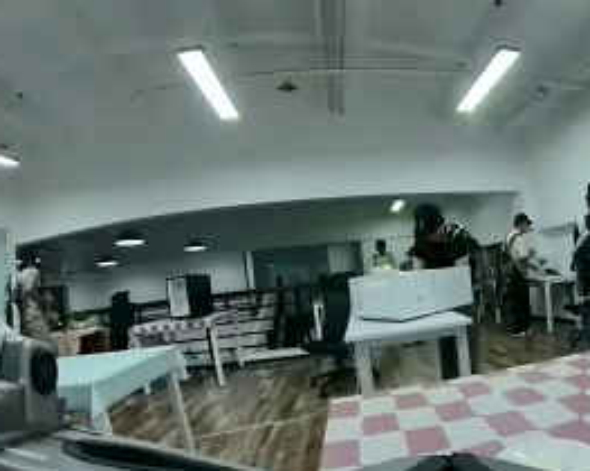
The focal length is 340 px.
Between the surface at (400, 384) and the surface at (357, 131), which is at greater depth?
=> The surface at (357, 131).
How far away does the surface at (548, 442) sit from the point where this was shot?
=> 0.3 m.
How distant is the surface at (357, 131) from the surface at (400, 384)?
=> 3.4 m.
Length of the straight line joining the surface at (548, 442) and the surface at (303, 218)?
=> 5.4 m.
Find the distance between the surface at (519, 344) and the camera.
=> 3.1 m.
